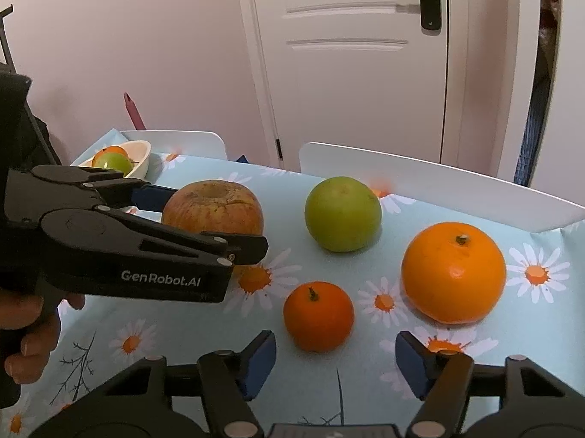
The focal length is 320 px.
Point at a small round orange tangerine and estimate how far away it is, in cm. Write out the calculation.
Location: (318, 315)
Endpoints: (318, 281), (318, 353)
Apparent span = 353 − 281 = 72 px
True span ≈ 3.8 cm
Distance = focal length × true span ÷ apparent span = 320 × 3.8 ÷ 72 = 16.9 cm
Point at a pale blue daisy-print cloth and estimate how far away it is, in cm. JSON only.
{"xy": [564, 341], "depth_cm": 15.0}
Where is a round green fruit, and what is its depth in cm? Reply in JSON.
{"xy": [343, 214], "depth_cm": 19.6}
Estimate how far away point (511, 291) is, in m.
0.185
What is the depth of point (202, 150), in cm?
34.5
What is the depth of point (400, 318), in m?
0.183
